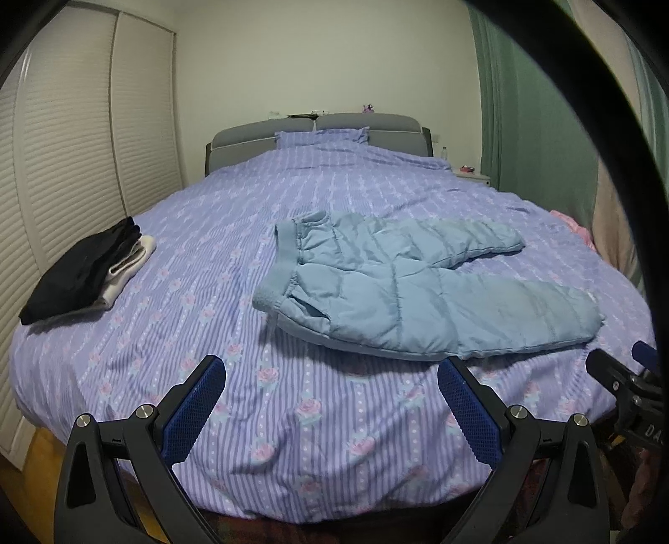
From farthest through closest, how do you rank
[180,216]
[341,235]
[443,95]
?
[443,95] → [180,216] → [341,235]

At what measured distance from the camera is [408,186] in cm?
78.5

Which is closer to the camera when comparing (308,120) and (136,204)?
(136,204)

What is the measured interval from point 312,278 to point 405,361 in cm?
12.9

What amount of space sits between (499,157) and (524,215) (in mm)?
1469

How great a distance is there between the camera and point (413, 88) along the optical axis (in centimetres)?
166.7

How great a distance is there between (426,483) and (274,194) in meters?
0.802

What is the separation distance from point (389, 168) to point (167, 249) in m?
1.129

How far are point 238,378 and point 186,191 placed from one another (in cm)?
126.1

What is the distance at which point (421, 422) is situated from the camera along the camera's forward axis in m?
0.179

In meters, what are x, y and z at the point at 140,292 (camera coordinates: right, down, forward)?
(-0.337, 0.013, 0.363)

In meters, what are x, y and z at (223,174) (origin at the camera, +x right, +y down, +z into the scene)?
(-0.724, -0.735, 1.499)

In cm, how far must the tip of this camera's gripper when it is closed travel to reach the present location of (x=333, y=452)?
10.8

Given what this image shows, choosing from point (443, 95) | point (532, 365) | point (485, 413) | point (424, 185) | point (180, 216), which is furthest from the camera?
point (443, 95)

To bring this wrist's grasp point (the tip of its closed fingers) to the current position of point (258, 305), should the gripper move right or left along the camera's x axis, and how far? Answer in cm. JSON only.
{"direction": "left", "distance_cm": 7.3}

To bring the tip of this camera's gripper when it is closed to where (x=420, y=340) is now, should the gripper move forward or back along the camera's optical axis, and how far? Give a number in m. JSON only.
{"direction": "forward", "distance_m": 0.077}

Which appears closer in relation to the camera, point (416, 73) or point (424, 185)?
point (424, 185)

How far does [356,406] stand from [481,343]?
129 millimetres

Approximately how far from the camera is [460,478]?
143 mm

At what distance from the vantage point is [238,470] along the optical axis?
0.160m

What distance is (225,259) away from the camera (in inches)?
16.80

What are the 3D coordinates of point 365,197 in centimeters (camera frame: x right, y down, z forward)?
(9.4, -24.1, 67.7)

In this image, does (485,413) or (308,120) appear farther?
(308,120)

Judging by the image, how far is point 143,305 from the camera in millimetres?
334

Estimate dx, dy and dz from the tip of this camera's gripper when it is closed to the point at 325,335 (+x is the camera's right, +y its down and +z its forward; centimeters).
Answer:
(-0.5, 1.1, 9.8)

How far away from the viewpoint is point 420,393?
0.654 ft

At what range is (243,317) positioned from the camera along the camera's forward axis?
1.001 ft
